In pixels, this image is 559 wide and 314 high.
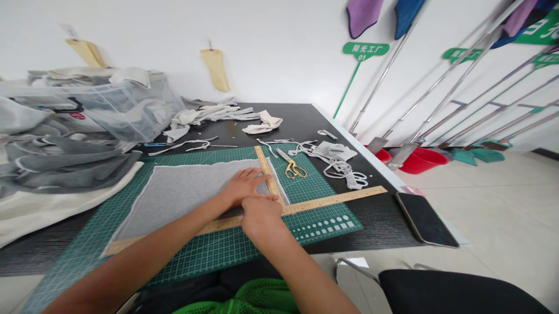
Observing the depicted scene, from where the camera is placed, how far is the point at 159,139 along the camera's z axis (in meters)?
0.620

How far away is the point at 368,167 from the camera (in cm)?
51.1

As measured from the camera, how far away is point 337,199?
371 millimetres

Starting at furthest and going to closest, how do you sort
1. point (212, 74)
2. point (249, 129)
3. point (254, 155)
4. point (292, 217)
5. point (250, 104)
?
point (250, 104)
point (212, 74)
point (249, 129)
point (254, 155)
point (292, 217)

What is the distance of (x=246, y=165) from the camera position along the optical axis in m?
0.482

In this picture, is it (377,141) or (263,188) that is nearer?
(263,188)

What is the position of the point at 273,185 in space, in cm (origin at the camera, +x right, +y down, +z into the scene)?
(-1.0, 11.9, 40.3)

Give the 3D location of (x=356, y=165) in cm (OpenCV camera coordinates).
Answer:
(31.4, 4.8, 52.5)

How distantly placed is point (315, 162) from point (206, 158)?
417 mm

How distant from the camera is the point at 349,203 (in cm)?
36.9

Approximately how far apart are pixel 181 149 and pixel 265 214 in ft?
1.721

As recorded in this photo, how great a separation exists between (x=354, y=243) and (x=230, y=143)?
1.955ft

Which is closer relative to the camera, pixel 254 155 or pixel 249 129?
pixel 254 155

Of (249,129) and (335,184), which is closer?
(335,184)

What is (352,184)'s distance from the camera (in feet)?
1.370

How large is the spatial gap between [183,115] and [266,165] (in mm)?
619

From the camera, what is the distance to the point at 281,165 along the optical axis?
1.601ft

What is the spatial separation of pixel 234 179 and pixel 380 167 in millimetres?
537

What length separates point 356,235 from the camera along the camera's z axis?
305mm

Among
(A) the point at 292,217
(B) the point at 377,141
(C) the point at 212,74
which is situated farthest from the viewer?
(B) the point at 377,141

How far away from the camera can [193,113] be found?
75.0cm

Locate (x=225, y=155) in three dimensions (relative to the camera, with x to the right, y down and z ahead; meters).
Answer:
(-0.200, 0.000, 0.529)

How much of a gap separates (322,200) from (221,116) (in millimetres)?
818
